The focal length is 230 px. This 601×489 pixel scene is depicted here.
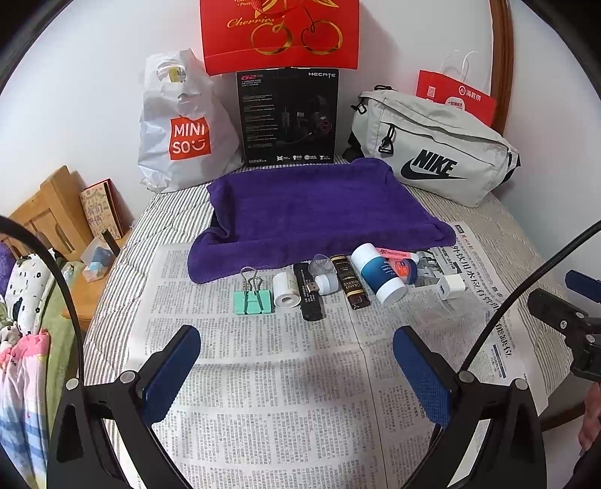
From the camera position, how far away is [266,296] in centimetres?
25.4

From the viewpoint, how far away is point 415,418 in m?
0.162

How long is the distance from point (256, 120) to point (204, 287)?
36.6cm

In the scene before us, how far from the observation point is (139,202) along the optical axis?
0.627 m

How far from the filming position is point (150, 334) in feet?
0.744

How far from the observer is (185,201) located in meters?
0.425

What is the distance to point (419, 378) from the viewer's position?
0.253 feet

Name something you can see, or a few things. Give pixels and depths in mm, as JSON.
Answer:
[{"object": "grey Nike bag", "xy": [432, 150], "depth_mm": 369}, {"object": "purple towel", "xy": [314, 211], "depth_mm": 375}, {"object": "green binder clip", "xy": [252, 299], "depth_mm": 252}, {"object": "newspaper", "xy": [262, 375], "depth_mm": 199}, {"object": "small white USB plug", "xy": [323, 284], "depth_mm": 258}, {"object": "brown lighter", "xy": [350, 282], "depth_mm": 269}]

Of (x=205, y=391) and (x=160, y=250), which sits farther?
(x=160, y=250)

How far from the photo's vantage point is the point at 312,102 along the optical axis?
1.318ft

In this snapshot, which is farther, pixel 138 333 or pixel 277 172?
pixel 277 172

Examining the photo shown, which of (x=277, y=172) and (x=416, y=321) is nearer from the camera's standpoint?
(x=416, y=321)

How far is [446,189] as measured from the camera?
1.318ft

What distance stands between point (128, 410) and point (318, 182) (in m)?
0.446

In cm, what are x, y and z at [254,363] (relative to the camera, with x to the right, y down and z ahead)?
(-4.1, 10.1, 21.0)

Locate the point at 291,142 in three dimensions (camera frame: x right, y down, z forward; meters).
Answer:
(-0.013, -0.266, 0.470)

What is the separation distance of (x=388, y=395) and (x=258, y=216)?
1.022ft

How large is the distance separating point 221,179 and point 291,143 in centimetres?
18.6
